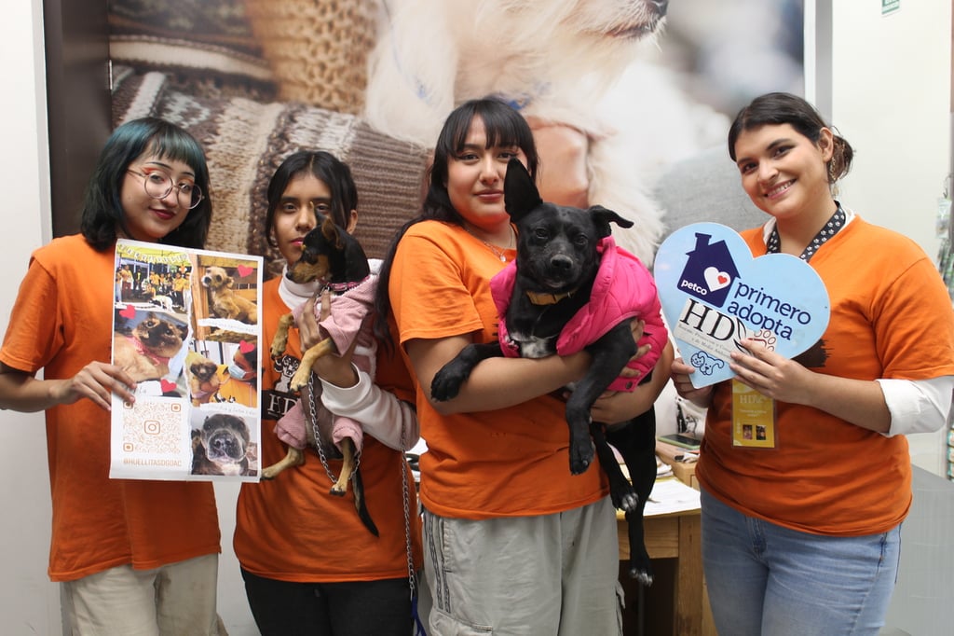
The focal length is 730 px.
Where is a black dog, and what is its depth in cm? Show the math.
Pixel: (540, 331)
Endpoints: (511, 159), (648, 584)
Apparent size = √((648 − 511)² + (584 − 159)²) = 447 px
Physical size ≈ 70.1 cm
Distance from the camera = focal length × physical size / apparent size = 730 × 70.1 / 447 = 114.5 cm
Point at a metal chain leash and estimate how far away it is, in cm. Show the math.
Pixel: (406, 512)
Endpoints: (401, 421), (412, 601)
Apparent size = √((412 − 401)² + (601 − 421)²) = 180 px
Physical size ≈ 33.4 cm
Distance from the camera = focal length × physical size / apparent size = 730 × 33.4 / 180 = 135.5 cm
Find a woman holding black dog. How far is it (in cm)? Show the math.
Pixel: (501, 412)
Endpoints: (447, 118), (535, 630)
Apparent size = √((535 − 447)² + (630 − 118)²) = 520 px
Physical size ≈ 83.3 cm
Distance from the camera = focal length × physical size / apparent size = 730 × 83.3 / 520 = 116.9 cm
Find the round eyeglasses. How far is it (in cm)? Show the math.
Pixel: (166, 186)
Endpoints: (126, 171), (201, 200)
Apparent size = √((201 − 126)² + (200 − 171)²) = 80 px
Physical size ≈ 14.3 cm
Distance from the camera = focal length × physical size / apparent size = 730 × 14.3 / 80 = 130.5 cm
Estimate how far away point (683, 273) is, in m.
1.285
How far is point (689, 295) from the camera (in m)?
1.277
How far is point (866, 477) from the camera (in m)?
1.176
